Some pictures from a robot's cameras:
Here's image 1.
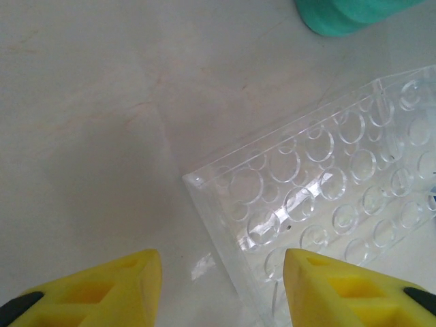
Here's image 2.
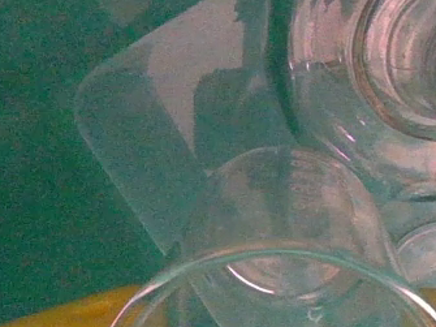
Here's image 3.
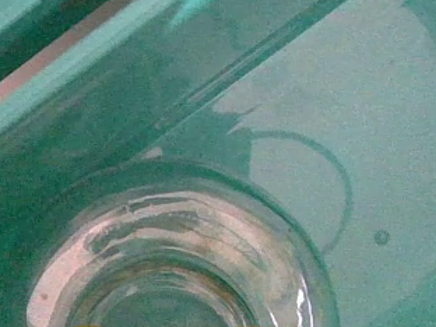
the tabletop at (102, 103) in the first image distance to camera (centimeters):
11.5
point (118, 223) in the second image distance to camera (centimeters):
18.7
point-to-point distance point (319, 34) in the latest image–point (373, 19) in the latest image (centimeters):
1.9
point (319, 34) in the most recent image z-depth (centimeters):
18.7
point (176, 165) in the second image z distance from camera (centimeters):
17.7
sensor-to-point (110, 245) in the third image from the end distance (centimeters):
12.1
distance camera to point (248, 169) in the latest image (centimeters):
18.9
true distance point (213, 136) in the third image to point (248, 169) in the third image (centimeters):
1.6
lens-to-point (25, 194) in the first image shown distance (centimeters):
10.9
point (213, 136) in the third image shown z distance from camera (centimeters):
18.8
